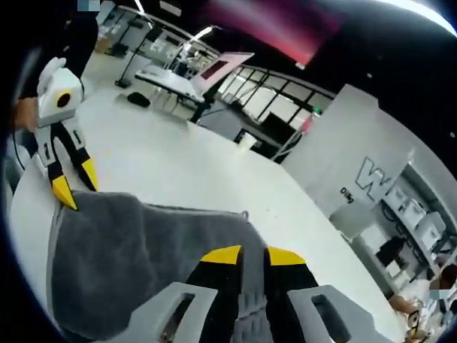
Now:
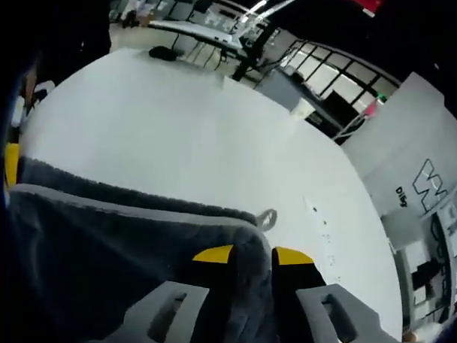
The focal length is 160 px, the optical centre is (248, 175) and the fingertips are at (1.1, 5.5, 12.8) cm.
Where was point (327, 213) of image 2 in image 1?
[285, 219]
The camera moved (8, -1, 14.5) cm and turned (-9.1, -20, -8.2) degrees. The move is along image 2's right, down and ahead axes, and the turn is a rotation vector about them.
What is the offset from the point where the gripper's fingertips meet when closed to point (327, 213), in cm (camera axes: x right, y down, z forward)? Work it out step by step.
In image 1: (285, 219)
Lens distortion: too large to triangulate
Depth ≈ 29.5 cm
Right of the camera ≈ 16.3 cm
Down from the camera ≈ 8.0 cm
From the fingertips = (right, down, depth) − fingertips = (16.3, 8.0, 29.5) − (1.1, 5.5, 12.8) = (15.2, 2.5, 16.7) cm
Would the fingertips close on that exact spot? no
